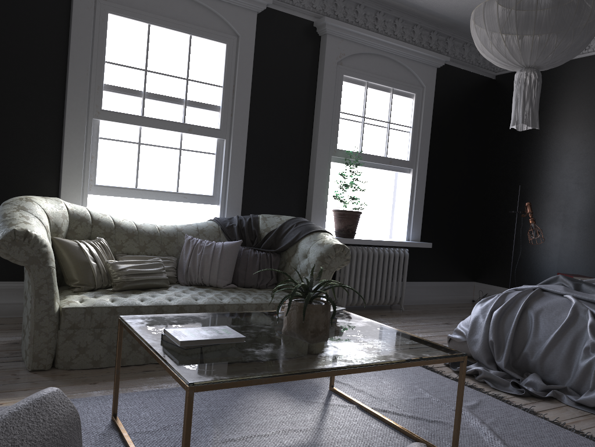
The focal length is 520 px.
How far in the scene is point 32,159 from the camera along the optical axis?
4.74 m

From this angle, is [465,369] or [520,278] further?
[520,278]

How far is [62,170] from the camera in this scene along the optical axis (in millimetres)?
4750

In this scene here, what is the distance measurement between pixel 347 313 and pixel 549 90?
18.2 ft

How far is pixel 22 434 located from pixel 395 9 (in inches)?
269

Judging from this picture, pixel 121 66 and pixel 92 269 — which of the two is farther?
pixel 121 66

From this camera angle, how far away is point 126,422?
8.97 feet

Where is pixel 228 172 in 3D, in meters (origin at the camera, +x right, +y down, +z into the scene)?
(-0.75, -0.67, 5.63)

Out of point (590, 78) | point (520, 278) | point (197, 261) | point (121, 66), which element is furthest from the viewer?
point (520, 278)

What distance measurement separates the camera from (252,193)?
5.94 metres

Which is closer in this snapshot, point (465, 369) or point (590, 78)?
point (465, 369)

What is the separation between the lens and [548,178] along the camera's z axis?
23.3 ft

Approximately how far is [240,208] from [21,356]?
8.86ft

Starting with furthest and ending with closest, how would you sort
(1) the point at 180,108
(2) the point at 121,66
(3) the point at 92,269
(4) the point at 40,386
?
(1) the point at 180,108 → (2) the point at 121,66 → (3) the point at 92,269 → (4) the point at 40,386

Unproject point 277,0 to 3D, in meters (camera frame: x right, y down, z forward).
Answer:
(-0.23, -2.66, 5.88)

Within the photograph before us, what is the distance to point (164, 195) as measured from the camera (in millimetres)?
5350

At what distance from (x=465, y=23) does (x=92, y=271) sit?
580 cm

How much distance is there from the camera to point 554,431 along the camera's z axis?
3.11 meters

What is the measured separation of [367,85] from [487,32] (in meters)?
3.39

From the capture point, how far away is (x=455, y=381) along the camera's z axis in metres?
3.93

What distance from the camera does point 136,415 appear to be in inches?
111

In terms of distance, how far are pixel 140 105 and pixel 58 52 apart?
842 millimetres

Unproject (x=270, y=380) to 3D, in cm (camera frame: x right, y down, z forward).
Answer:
(-10, 56, 198)
